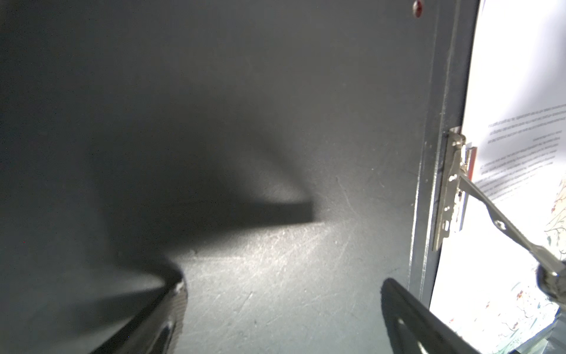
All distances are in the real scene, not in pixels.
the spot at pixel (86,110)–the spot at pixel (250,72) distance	58 millimetres.
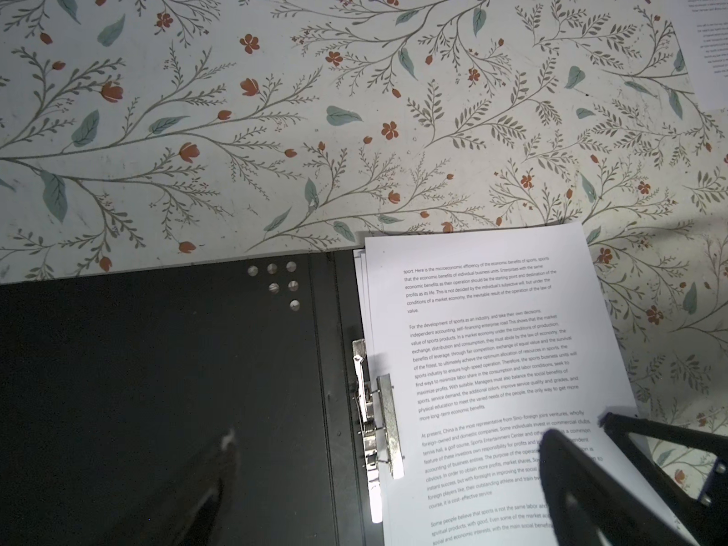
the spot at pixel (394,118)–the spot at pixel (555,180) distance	172 millimetres.
